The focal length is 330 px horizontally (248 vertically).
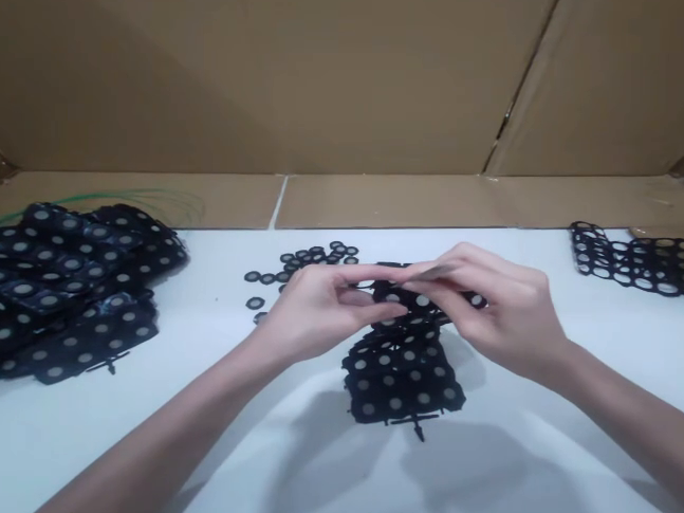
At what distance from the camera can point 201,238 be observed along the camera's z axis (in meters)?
0.463

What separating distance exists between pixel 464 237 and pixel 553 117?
0.281 meters

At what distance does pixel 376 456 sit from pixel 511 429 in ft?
0.372

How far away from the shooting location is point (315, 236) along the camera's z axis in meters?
0.458

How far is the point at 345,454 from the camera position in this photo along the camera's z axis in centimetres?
28.1

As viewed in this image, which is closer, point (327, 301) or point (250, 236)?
point (327, 301)

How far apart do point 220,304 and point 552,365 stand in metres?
0.325

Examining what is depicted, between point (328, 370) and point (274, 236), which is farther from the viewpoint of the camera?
point (274, 236)

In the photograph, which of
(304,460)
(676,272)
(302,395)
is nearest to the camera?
(304,460)

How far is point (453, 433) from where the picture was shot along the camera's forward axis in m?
0.285

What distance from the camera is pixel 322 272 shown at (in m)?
0.221

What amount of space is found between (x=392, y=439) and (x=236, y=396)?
154 mm

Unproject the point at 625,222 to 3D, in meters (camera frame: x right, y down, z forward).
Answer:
(0.417, -0.065, 0.454)

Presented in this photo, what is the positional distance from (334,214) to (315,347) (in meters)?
0.317

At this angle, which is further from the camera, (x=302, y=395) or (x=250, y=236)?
(x=250, y=236)

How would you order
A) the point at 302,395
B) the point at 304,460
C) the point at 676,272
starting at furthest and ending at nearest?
the point at 676,272 → the point at 302,395 → the point at 304,460

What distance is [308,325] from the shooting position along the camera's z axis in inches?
8.21

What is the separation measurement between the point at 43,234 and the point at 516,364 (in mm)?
428

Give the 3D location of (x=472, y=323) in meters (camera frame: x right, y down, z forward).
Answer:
(0.072, 0.048, 0.185)

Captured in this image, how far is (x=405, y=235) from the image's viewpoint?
1.490ft

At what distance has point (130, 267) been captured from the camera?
14.81 inches

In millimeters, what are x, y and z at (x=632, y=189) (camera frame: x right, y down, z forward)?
(501, -151, 522)

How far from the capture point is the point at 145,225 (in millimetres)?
406
